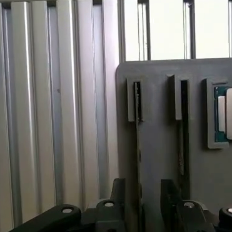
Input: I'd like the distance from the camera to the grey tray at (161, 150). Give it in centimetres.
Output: 21.1 centimetres
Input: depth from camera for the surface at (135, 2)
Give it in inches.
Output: 8.5 inches
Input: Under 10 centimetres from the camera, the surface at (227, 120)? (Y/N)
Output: N
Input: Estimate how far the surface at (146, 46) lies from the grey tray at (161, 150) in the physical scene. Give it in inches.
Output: 3.7 inches
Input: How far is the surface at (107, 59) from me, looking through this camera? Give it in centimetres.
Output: 21.8 centimetres
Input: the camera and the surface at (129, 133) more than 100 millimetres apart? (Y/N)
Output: Y
